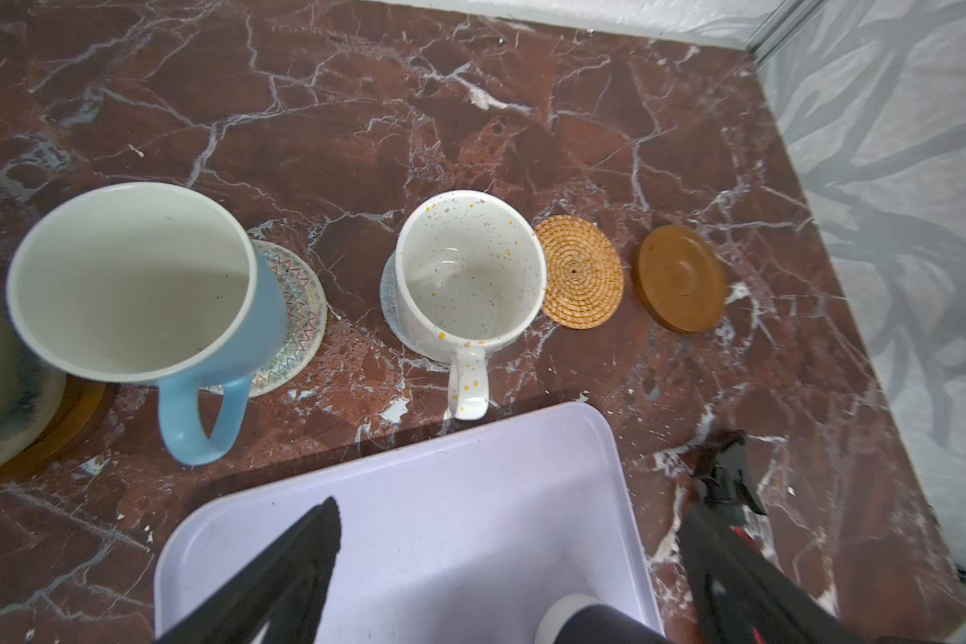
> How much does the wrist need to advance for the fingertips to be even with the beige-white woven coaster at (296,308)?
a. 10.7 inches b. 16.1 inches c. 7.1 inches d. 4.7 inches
c
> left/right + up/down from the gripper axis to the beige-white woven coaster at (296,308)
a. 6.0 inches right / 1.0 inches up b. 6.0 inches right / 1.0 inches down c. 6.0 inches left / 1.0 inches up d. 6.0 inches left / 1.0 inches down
d
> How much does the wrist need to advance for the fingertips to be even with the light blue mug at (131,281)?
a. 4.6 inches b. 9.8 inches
a
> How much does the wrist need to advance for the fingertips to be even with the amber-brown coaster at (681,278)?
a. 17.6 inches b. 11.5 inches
b
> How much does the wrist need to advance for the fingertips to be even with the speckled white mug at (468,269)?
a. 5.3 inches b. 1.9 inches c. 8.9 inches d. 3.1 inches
c
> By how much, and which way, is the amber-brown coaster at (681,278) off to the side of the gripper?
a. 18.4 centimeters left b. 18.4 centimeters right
b
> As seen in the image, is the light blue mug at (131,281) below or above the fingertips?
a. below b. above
b
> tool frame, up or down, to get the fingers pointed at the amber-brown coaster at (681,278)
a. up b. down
b
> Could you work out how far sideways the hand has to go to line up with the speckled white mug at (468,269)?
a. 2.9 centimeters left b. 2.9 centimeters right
a
